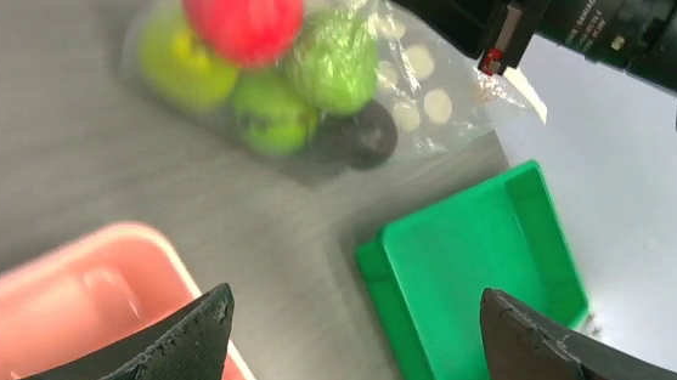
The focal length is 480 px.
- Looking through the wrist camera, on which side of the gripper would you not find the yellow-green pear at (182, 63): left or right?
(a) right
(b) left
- (a) right
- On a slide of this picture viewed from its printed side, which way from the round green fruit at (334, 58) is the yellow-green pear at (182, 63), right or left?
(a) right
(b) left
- (b) left
